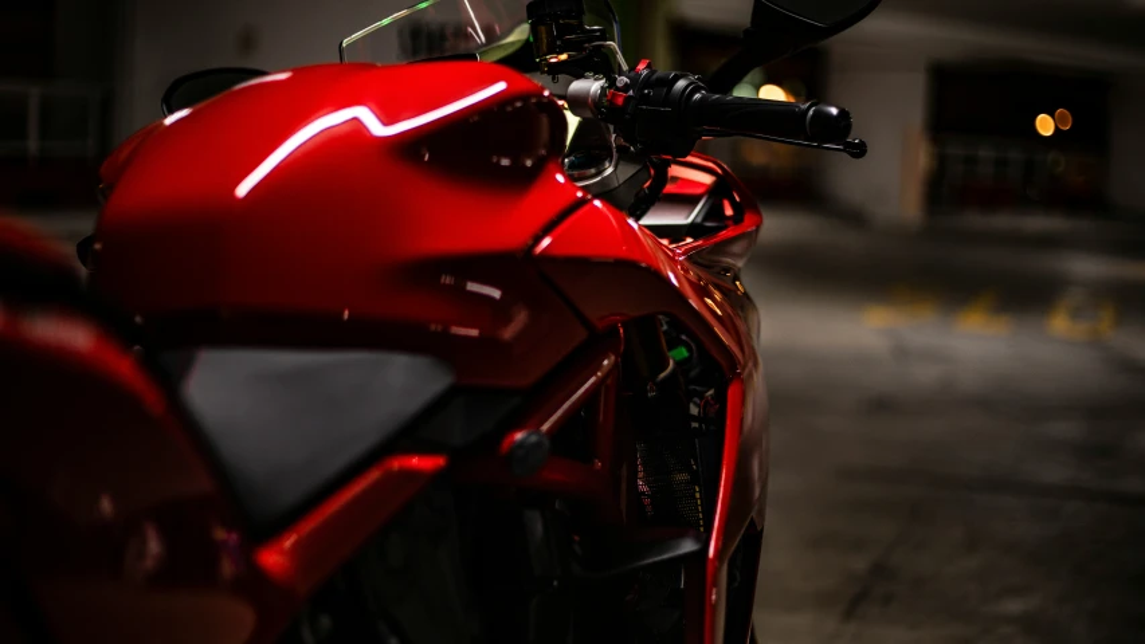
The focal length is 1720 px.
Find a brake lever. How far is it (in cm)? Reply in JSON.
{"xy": [844, 146], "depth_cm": 152.0}
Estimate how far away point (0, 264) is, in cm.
98.7
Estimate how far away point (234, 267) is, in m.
1.162
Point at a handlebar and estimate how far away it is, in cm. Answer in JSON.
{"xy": [705, 113], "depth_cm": 149.3}
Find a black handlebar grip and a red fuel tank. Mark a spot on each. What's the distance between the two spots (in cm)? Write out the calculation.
Black handlebar grip: pixel (771, 118), depth ≈ 146.7 cm
Red fuel tank: pixel (351, 215), depth ≈ 118.6 cm
Gap across the image ≈ 33.7 cm
Depth gap = 146.7 - 118.6 = 28.1 cm
Distance = sqrt(gap across the image^2 + depth gap^2) = sqrt(33.7^2 + 28.1^2) = 43.9 cm
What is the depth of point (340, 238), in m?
1.182
